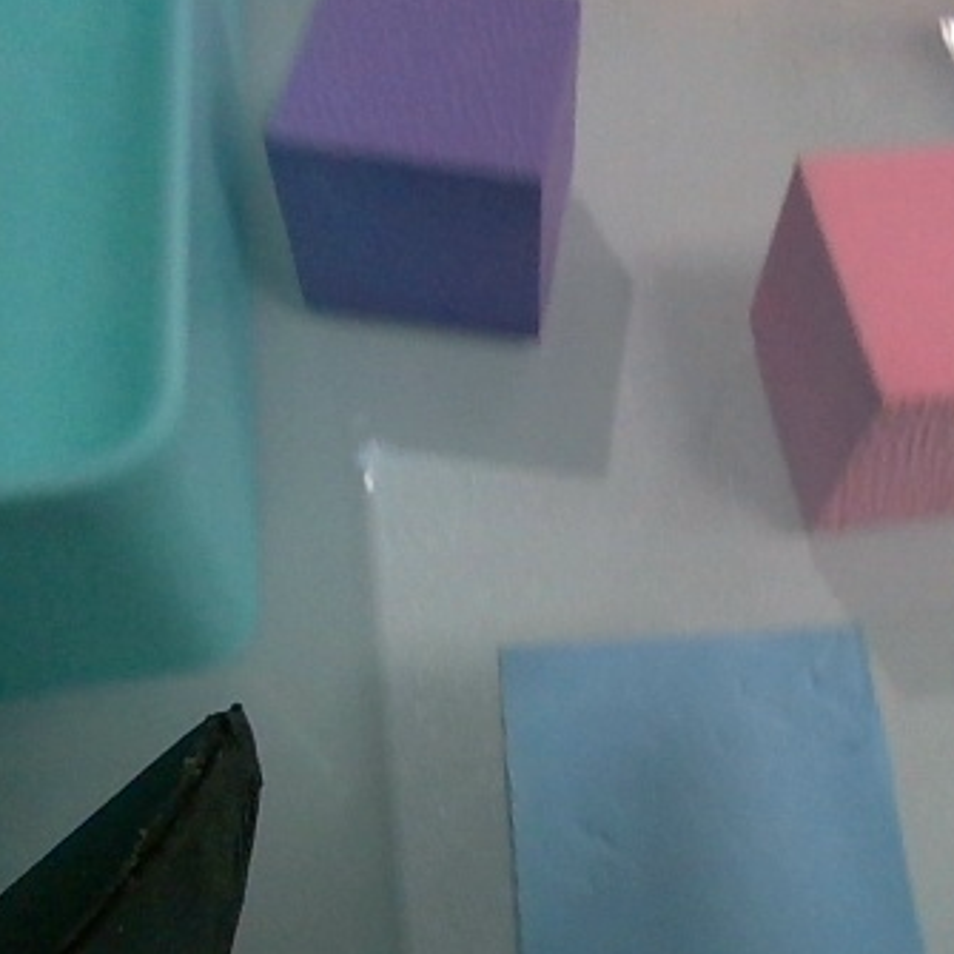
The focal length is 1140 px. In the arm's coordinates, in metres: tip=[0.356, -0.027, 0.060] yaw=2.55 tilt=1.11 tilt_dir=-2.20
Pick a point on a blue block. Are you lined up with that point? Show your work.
Blue block: at (704, 801)
Where the gripper would land if it went straight down: (595, 895)
Offset right in the picture: about 0.017 m
Offset up in the picture: about 0.014 m
Picture right, in the arm's axes = (cos(yaw), sin(yaw)) = (cos(2.55), sin(2.55)) = (-0.830, 0.558)
Picture up, in the arm's axes = (-sin(yaw), cos(yaw)) = (-0.558, -0.830)
Move = offset right * picture right + offset up * picture up = 0.017 * (-0.830, 0.558) + 0.014 * (-0.558, -0.830) = (-0.022, -0.002) m
New position = tip + move = (0.356, -0.027) + (-0.022, -0.002) = (0.334, -0.029) m
Distance to move = sqrt((-0.022)^2 + (-0.002)^2) = 0.022 m
Lined up (within 0.02 m)? 0.022 >= 0.02, so no
